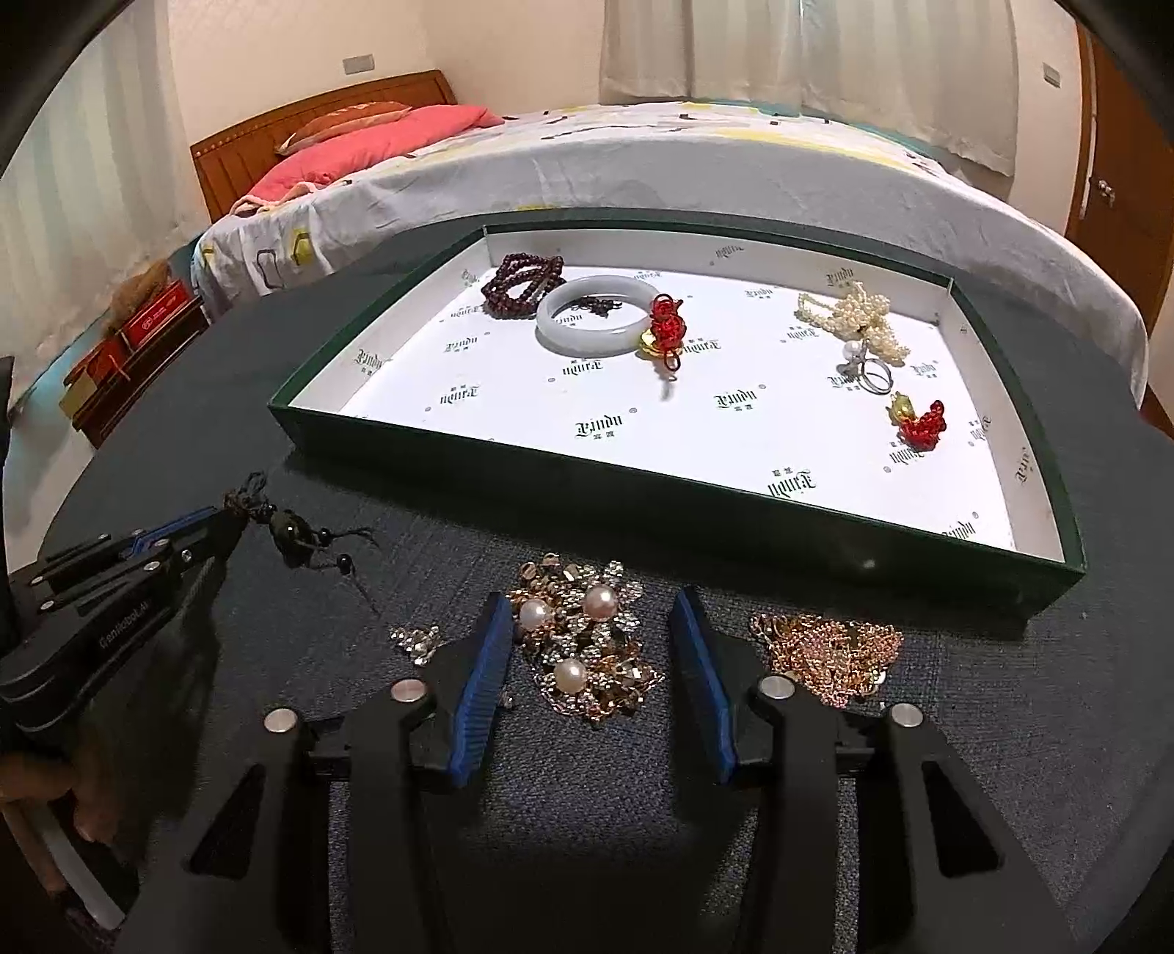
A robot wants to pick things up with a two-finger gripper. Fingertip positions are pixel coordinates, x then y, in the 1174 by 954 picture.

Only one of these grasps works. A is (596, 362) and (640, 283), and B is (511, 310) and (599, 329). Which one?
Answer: A

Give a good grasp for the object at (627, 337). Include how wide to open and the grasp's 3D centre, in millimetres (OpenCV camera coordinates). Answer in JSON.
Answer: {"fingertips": [[526, 328], [694, 350]], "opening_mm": 90, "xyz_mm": [6, -77, 213]}

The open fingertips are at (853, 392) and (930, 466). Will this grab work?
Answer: No

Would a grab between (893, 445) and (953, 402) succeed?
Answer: No

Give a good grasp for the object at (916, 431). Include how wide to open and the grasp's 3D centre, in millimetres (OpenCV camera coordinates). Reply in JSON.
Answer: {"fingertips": [[877, 384], [949, 455]], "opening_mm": 49, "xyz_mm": [140, -33, 159]}

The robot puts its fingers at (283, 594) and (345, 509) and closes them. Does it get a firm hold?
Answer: No

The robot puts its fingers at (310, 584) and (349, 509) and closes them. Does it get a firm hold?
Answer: No

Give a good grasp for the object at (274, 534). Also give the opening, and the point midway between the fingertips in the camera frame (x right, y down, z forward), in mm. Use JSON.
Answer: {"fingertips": [[282, 576], [318, 505]], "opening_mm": 36, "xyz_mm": [-121, 19, 156]}

